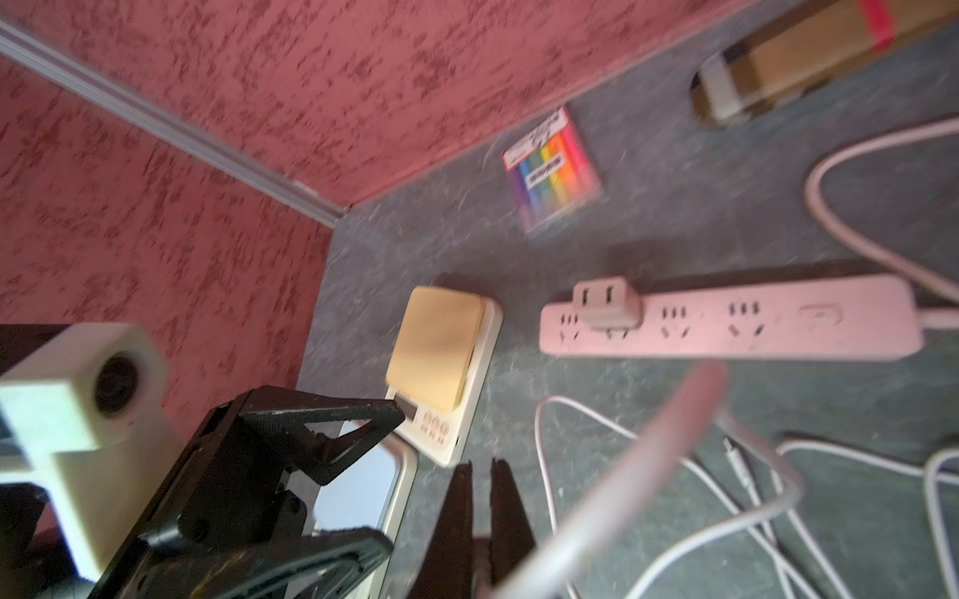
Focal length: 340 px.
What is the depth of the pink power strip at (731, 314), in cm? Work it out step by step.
Actual size ≈ 4.7 cm
Opposite edges: (731, 287), (731, 358)
Size in the image = 358 − 287 = 71 px
Depth = focal length × actual size ÷ size in the image = 340 × 4.7 ÷ 71 = 22.5 cm
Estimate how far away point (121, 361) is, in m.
0.118
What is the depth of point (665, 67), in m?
0.359
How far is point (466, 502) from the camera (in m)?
0.077
